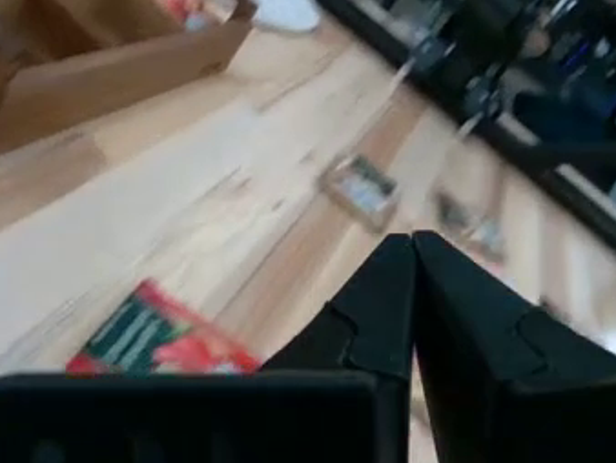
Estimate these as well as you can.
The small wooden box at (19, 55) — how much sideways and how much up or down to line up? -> left by 0.160m and up by 0.010m
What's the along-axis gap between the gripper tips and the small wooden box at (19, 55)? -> 0.159m
